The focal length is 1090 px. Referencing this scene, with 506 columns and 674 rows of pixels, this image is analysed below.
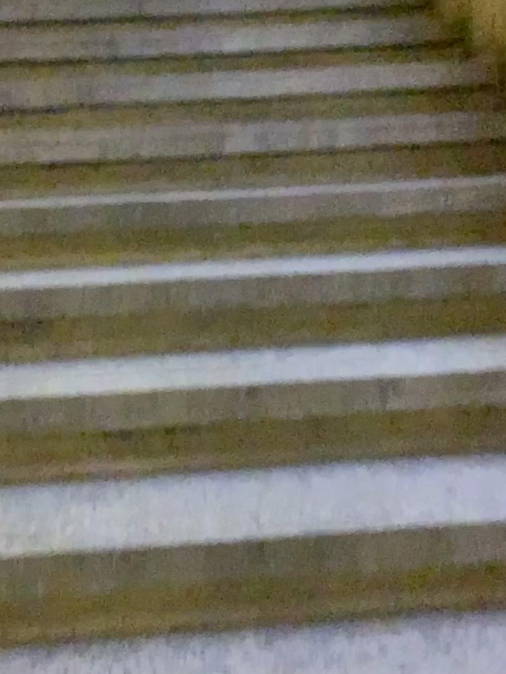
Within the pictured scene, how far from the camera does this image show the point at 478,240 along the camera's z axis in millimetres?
2420

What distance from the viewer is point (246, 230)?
8.22 feet

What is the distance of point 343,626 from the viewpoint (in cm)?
155

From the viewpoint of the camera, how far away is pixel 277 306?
7.14 feet

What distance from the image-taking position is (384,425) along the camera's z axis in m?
1.96

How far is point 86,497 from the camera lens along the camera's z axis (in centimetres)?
161

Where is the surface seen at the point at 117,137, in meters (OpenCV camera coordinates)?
(-0.34, -0.51, 2.75)

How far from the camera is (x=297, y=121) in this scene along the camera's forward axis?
113 inches

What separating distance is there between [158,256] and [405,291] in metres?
0.57

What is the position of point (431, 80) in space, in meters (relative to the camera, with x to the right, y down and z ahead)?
(0.50, -0.72, 3.09)

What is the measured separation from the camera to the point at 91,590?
1603 mm

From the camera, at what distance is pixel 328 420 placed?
77.0 inches

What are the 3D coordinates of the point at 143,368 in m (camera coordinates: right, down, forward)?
(-0.20, 0.06, 1.97)
